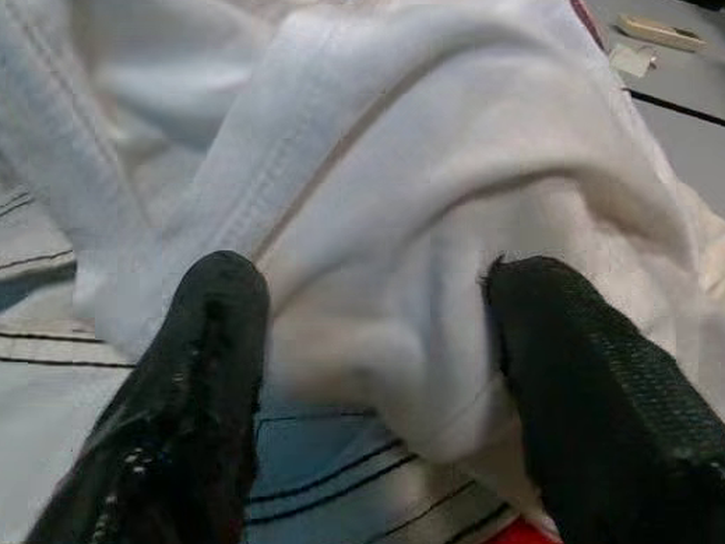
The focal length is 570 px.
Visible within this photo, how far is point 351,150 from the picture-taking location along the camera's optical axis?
0.347 ft

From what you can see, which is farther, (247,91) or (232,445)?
(247,91)

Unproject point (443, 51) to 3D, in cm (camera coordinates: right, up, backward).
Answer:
(1.6, 4.3, -10.8)

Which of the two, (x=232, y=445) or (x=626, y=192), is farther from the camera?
(x=626, y=192)

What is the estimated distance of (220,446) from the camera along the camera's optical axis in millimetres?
67

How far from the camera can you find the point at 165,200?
4.51 inches

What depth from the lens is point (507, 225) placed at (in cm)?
10.8

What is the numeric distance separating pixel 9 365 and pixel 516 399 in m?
0.102

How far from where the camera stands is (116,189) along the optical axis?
0.368 feet

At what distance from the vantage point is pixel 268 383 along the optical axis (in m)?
0.108

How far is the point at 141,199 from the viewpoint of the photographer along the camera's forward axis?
0.114 metres

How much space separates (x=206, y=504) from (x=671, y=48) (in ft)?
3.274

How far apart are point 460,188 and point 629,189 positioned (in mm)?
45

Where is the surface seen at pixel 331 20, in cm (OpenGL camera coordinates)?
(-0.6, 5.0, -10.9)

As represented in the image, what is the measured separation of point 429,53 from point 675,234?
77mm

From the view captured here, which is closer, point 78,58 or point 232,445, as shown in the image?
point 232,445

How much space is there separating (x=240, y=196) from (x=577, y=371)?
6.7cm

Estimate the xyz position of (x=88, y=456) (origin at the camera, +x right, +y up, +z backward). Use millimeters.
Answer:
(-30, -20, -61)

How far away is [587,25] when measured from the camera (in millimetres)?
184

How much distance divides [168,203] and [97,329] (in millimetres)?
30

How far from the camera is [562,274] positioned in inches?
3.54
